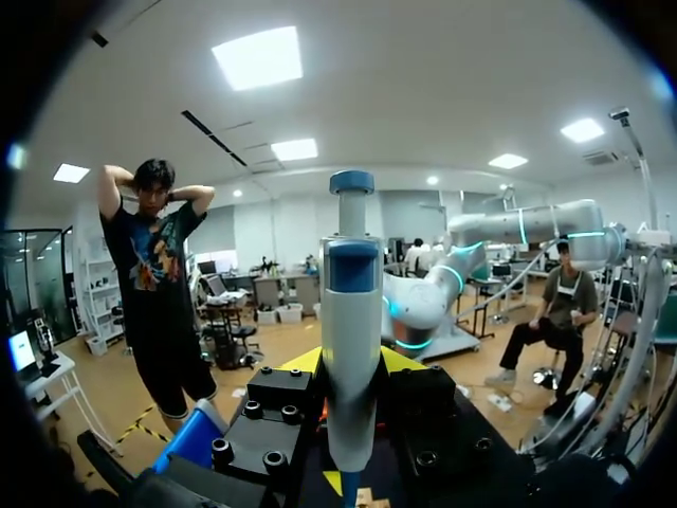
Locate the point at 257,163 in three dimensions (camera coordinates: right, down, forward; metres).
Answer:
(-1.439, -1.595, 3.064)

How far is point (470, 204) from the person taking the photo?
5508mm

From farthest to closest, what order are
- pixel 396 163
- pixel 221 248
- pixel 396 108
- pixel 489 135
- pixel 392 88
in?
pixel 221 248
pixel 396 163
pixel 489 135
pixel 396 108
pixel 392 88

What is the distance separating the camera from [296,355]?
2462mm

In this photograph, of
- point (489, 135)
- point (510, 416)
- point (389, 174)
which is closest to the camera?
point (510, 416)

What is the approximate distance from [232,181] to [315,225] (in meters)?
2.279

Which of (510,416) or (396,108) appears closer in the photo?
(510,416)

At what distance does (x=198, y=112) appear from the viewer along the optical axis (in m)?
1.385

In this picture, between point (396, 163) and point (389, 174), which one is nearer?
point (396, 163)

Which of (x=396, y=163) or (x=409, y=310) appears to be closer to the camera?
(x=409, y=310)

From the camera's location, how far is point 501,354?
6.146 feet

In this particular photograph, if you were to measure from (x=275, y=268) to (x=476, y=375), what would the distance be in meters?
3.804

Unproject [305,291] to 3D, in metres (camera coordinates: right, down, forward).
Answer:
(-0.782, 0.471, 3.929)

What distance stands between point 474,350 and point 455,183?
4088 mm

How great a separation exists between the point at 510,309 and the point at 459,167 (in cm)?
283.6

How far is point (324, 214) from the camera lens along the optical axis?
17.016 ft

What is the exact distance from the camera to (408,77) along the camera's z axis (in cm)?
138.0

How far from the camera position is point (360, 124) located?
7.480ft

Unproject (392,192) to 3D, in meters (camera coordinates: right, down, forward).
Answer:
(1.105, -1.846, 5.412)

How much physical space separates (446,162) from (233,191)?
13.703ft

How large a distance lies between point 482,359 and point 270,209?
519.4 cm

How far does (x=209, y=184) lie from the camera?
3.363 m

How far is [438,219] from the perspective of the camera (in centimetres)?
556.5
